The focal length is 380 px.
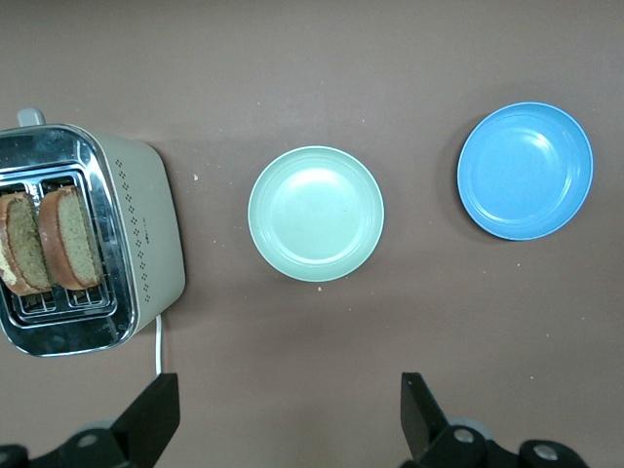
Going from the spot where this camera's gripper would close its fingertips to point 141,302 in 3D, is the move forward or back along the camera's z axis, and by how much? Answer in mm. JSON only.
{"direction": "forward", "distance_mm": 264}

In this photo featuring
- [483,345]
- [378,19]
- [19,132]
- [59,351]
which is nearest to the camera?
[19,132]

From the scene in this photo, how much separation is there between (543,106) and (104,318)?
24.94 inches

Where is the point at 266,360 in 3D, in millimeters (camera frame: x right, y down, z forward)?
(-78, 197, 609)

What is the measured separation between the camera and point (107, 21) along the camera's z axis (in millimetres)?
536

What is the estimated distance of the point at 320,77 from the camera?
0.548m

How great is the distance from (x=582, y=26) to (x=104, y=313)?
29.03 inches

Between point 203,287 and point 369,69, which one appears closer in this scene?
point 369,69

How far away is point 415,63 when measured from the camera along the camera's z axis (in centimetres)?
54.6

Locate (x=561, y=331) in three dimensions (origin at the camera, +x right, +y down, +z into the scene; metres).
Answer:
(0.396, 0.150, 0.603)

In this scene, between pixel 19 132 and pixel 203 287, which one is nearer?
pixel 19 132

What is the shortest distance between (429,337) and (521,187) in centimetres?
27.0

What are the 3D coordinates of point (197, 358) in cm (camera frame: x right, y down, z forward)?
(-19.0, 19.4, 60.8)

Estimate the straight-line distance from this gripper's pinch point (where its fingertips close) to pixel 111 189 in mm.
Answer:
332

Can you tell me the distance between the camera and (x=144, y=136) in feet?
1.832

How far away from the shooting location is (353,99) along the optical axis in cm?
55.3

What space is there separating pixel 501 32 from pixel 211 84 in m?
0.427

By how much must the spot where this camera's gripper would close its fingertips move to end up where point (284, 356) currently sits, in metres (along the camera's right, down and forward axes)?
(-0.039, 0.128, 0.444)

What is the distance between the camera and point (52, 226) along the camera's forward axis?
1.158 feet

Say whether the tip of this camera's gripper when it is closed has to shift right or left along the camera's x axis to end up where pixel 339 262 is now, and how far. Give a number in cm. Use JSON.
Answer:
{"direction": "right", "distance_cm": 4.8}

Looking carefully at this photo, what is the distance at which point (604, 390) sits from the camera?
0.618m

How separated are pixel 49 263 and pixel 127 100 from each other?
11.69 inches

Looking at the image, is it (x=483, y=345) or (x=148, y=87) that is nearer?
(x=148, y=87)

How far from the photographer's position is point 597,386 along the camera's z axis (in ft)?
2.024

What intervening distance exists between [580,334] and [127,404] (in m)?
0.748

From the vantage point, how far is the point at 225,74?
0.547 metres

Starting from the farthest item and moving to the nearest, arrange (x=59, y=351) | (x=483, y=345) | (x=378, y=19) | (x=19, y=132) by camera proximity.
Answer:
(x=483, y=345) > (x=378, y=19) > (x=59, y=351) > (x=19, y=132)
